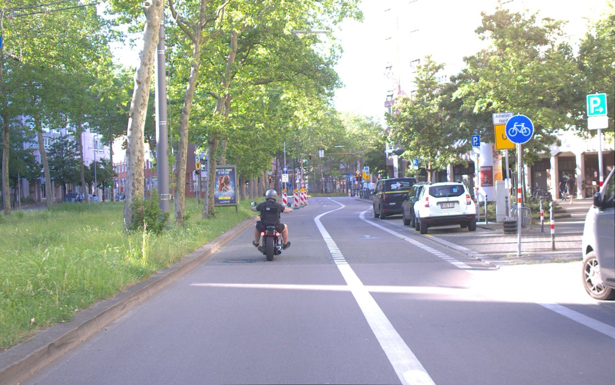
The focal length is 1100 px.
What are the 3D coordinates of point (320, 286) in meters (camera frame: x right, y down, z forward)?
(0.25, 1.61, 18.11)

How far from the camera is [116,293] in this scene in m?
14.1

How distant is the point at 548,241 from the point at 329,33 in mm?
19113

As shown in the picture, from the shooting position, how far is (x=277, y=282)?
19.0 metres

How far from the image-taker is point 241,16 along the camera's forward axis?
134 ft

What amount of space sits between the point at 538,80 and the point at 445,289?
66.7 ft

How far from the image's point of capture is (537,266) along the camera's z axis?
2154 cm

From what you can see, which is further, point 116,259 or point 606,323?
point 116,259

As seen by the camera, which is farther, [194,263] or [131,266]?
[194,263]

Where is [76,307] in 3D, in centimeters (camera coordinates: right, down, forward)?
(-263, 135, 1259)

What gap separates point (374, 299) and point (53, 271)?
459 centimetres

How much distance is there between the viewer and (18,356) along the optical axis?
9.32 meters

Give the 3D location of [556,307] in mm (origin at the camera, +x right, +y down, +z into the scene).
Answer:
(3318, 1564, 14499)

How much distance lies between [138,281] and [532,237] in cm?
1758

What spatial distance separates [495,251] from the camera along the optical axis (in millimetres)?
26886

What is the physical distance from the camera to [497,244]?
29603 mm

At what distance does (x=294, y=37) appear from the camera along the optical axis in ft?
174

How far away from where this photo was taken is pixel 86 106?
72472 mm

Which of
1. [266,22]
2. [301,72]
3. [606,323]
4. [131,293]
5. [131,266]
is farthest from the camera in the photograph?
[301,72]

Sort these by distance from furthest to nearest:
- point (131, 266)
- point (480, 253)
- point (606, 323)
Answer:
point (480, 253)
point (131, 266)
point (606, 323)

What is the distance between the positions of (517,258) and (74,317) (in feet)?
46.4

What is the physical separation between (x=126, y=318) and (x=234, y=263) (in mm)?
10907
